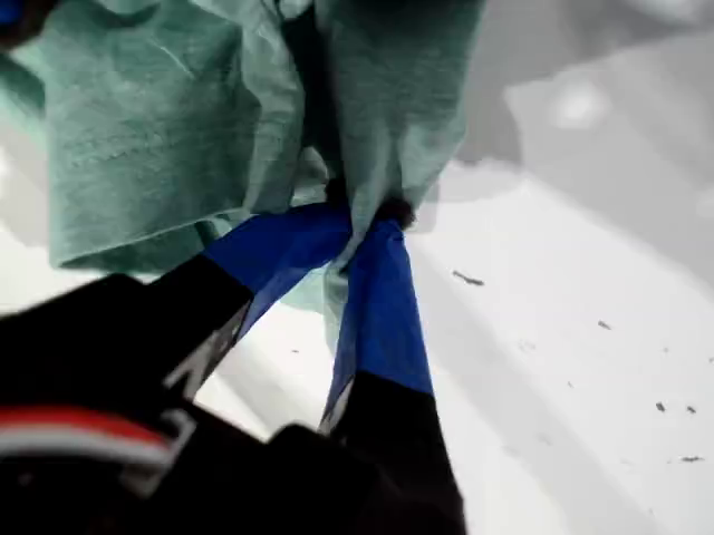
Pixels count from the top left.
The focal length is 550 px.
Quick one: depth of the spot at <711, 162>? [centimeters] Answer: ~12.9 centimeters
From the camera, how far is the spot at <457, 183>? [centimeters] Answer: ~16.6 centimeters
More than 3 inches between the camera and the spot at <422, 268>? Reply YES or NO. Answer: YES
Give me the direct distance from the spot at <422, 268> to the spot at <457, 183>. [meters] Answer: ~0.037 meters
